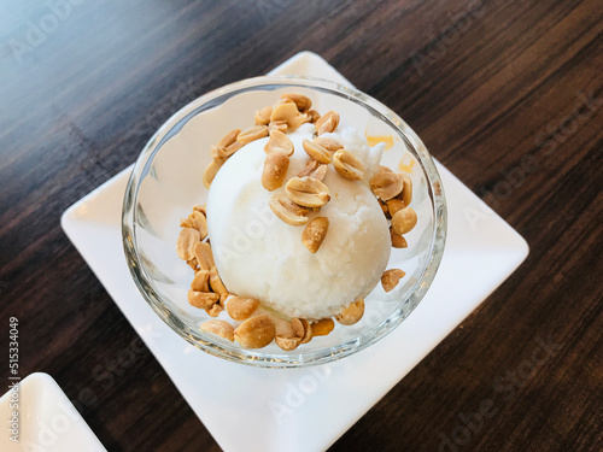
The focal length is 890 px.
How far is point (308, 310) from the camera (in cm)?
29.0
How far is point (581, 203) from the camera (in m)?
0.366
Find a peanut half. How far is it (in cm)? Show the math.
Position in the image: (308, 192)
Edges: (285, 186), (329, 198)
Size in pixels = √((329 - 285)² + (198 - 186)²) = 46 px
True size ≈ 1.5 cm
Depth = focal length × true size / size in pixels = 890 × 1.5 / 46 = 29.0 cm
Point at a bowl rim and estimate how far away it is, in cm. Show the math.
Position in the image: (284, 358)
Edges: (124, 245), (445, 201)
Size in pixels = √((445 - 124)² + (245 - 201)²) = 324 px
True size ≈ 11.1 cm
Depth = focal length × true size / size in pixels = 890 × 11.1 / 324 = 30.5 cm
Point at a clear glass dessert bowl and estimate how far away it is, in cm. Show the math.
Position in the image: (187, 189)
Edges: (124, 201), (445, 228)
Size in pixels = √((445 - 124)² + (228 - 201)²) = 322 px
True size ≈ 11.6 cm
Depth = focal length × true size / size in pixels = 890 × 11.6 / 322 = 32.1 cm
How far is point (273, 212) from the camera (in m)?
0.284
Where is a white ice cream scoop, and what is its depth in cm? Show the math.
Position in the image: (280, 242)
Edges: (208, 211), (388, 257)
Size in pixels = √((388 - 208)² + (257 - 211)²) = 186 px
True size ≈ 6.1 cm
Depth = focal length × true size / size in pixels = 890 × 6.1 / 186 = 29.2 cm
